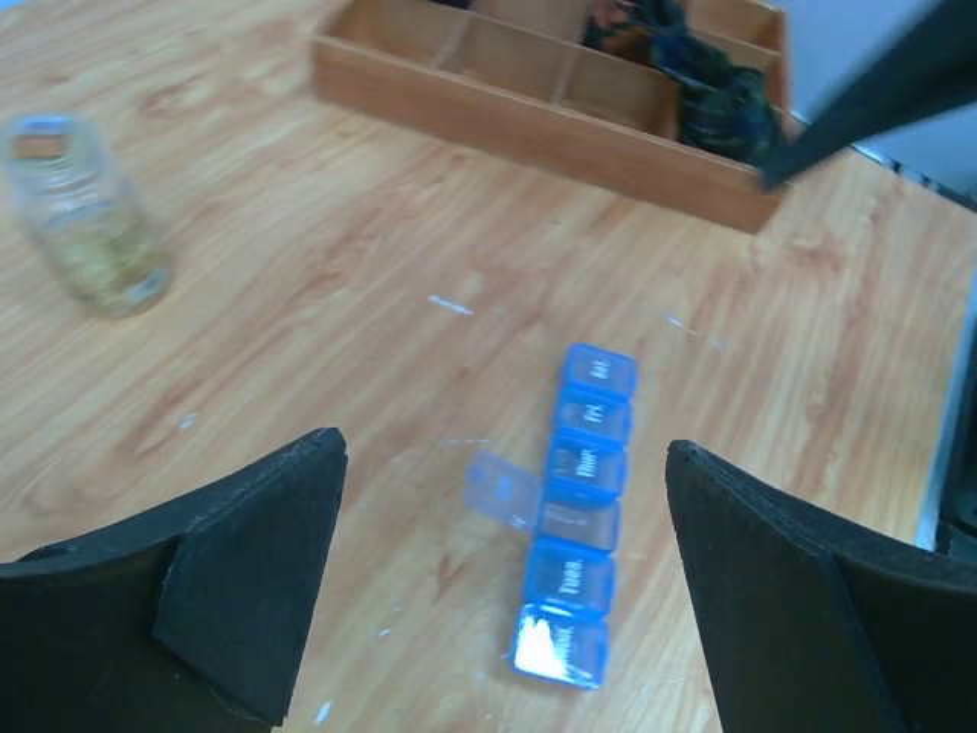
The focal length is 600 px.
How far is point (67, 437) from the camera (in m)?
0.28
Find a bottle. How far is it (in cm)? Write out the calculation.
Location: (80, 206)
Edges: (37, 242), (129, 181)
Apparent span = sqrt((129 - 37)^2 + (242 - 181)^2) = 110 px
Physical span: about 4.9 cm
Distance = focal length * physical span / apparent span = 600 * 4.9 / 110 = 26.7 cm
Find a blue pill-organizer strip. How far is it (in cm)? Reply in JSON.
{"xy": [561, 642], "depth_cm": 25.0}
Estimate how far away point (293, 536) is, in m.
0.12
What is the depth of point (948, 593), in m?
0.05
